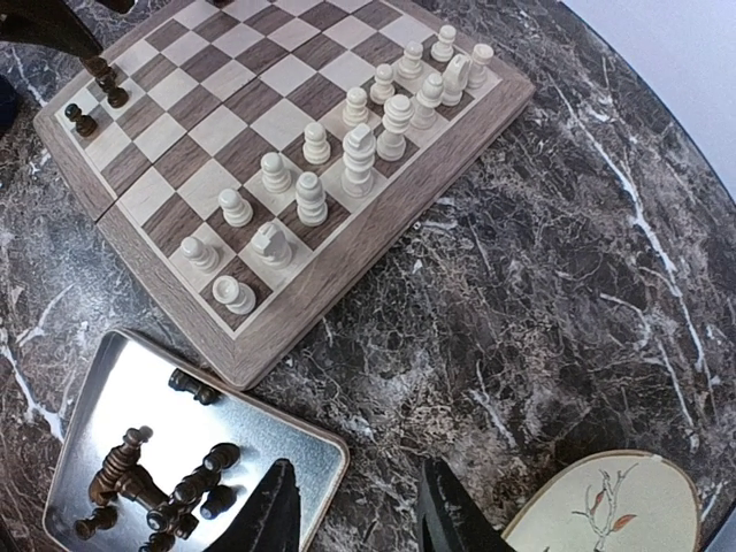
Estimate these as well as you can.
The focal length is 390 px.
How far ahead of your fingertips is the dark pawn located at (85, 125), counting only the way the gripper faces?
The dark pawn located at (85, 125): 0.183 metres.
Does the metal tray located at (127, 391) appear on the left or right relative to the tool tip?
Hmm, left.
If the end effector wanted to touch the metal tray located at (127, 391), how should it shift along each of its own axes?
You'd move 0.147 metres left, 0.070 metres down and 0.099 metres forward.
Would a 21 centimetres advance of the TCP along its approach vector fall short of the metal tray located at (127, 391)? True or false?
false
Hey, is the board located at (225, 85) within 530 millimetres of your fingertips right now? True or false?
true
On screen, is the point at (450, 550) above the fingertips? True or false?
False.
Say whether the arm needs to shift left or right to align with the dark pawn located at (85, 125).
Left, judging by the image.
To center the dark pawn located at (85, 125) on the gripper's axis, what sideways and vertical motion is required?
The in-plane displacement from the gripper axis to the dark pawn located at (85, 125) amounts to 0.195 metres left and 0.089 metres up.
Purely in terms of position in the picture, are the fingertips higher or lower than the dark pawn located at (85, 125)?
The fingertips are lower in the picture.
